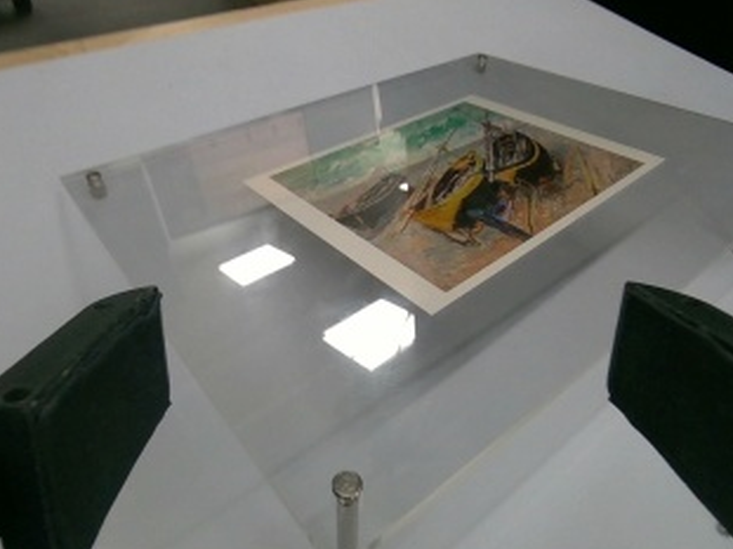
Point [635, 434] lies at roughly 22.9 cm from the camera.
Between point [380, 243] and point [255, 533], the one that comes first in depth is point [255, 533].
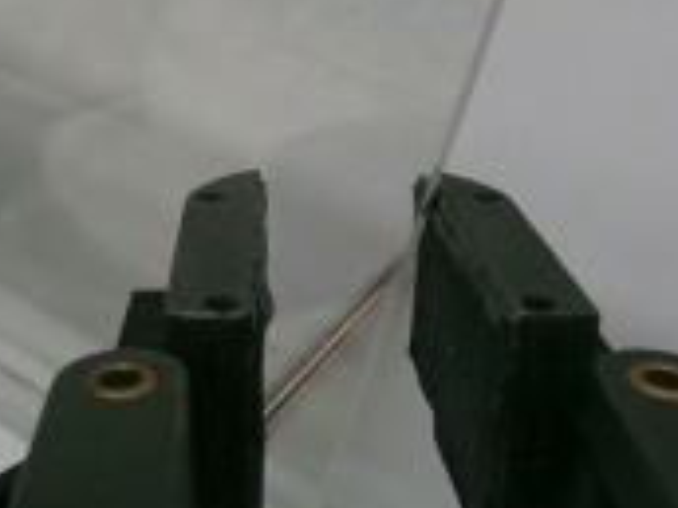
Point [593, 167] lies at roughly 19.5 cm from the camera.
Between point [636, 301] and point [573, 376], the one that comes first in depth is point [573, 376].
